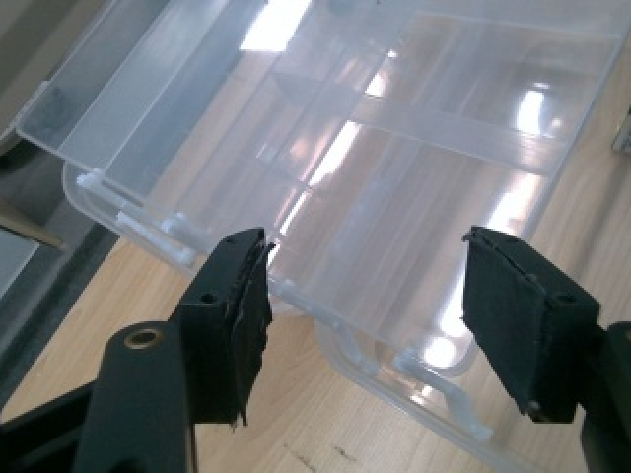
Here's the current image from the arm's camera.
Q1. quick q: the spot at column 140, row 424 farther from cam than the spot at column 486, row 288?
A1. No.

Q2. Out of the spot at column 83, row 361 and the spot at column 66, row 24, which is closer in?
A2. The spot at column 83, row 361.

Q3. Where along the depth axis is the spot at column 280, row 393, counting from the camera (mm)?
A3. 316mm.

